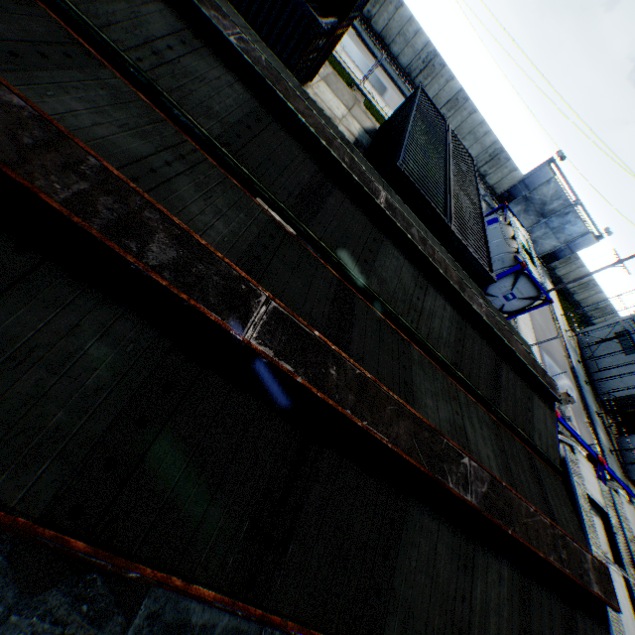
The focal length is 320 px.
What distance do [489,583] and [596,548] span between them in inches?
252

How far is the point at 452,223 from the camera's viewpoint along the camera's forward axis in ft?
33.9

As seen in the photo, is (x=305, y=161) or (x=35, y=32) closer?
(x=35, y=32)

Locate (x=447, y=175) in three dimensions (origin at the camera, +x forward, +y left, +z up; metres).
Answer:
(12.75, -5.24, 5.72)

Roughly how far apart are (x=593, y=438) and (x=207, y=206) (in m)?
30.3

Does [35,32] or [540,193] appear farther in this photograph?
[540,193]

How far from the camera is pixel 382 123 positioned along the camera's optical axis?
20250 millimetres

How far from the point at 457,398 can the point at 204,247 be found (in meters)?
4.08

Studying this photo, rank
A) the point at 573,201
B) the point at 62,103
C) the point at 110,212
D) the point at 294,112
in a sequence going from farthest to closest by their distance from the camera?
the point at 573,201 > the point at 294,112 > the point at 62,103 > the point at 110,212

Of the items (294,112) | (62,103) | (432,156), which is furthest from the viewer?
(432,156)

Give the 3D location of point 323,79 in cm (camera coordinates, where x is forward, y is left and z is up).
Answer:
(1680, -34, 1257)

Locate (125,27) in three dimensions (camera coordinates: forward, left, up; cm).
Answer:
(336, 203, 307)

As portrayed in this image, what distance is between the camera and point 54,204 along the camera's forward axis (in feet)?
6.16

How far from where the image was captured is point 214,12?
4105 mm

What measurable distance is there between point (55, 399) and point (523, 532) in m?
4.83

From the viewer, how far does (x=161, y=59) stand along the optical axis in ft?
11.5

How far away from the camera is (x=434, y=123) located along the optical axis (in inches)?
629

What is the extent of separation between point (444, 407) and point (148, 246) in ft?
12.7

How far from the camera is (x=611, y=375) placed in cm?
2881

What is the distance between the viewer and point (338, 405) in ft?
8.83

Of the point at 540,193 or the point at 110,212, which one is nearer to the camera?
the point at 110,212

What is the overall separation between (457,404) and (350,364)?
2.46m

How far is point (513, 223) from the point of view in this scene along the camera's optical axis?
18672 millimetres
